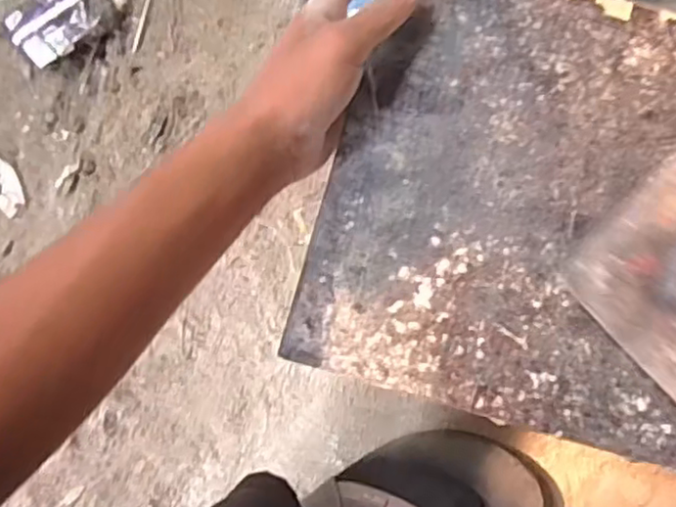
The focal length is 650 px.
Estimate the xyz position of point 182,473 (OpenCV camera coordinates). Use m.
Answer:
(-0.118, 0.171, 0.541)

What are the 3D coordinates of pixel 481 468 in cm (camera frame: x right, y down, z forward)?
(10.7, 15.7, 47.8)

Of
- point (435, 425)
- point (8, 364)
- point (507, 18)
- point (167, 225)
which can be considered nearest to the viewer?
point (8, 364)

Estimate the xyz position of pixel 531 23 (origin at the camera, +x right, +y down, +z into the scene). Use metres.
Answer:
(0.110, -0.132, 0.356)

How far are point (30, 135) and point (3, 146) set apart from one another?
2.3 cm

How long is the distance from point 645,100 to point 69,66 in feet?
1.52

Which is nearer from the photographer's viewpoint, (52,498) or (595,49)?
(595,49)

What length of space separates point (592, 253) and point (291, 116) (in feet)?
0.57

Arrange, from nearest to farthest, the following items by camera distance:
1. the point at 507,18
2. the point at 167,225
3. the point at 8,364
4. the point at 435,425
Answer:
the point at 8,364 → the point at 167,225 → the point at 507,18 → the point at 435,425

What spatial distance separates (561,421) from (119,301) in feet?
0.74

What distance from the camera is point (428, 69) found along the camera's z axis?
1.186ft

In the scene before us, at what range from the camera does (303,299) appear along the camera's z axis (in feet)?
1.18

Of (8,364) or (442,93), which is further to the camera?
(442,93)

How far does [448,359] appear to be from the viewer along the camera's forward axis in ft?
1.14

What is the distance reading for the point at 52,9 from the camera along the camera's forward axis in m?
0.57

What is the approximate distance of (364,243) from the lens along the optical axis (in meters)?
0.36

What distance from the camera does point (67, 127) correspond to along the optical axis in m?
0.58

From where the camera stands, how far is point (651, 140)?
343 millimetres

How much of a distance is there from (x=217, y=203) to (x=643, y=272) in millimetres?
222

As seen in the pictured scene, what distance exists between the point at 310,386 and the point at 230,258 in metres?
0.12

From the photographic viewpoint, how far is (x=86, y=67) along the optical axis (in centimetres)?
57.6

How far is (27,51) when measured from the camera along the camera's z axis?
57.2 centimetres

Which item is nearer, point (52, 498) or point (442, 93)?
point (442, 93)
